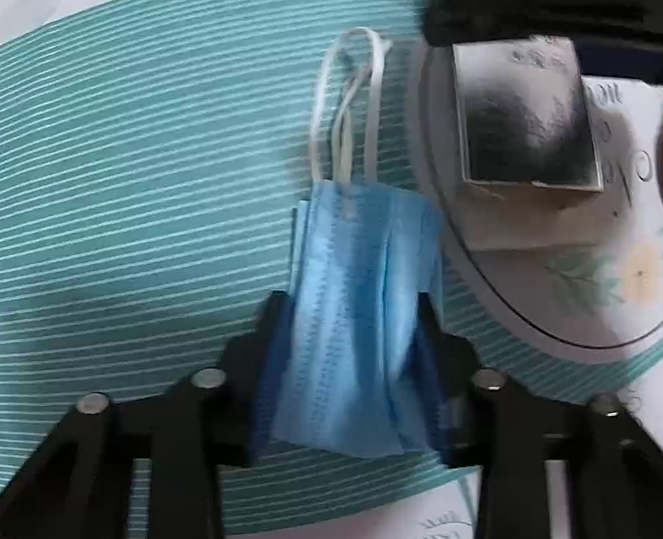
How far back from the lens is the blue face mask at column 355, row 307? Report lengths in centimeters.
approximately 11.5 centimeters

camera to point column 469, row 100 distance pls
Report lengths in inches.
approximately 5.9 inches

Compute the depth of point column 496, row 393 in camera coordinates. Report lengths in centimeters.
approximately 7.7 centimeters

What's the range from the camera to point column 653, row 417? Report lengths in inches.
approximately 6.1 inches

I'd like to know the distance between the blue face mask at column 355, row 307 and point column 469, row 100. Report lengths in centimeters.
approximately 10.1 centimeters

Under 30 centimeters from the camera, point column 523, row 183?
yes

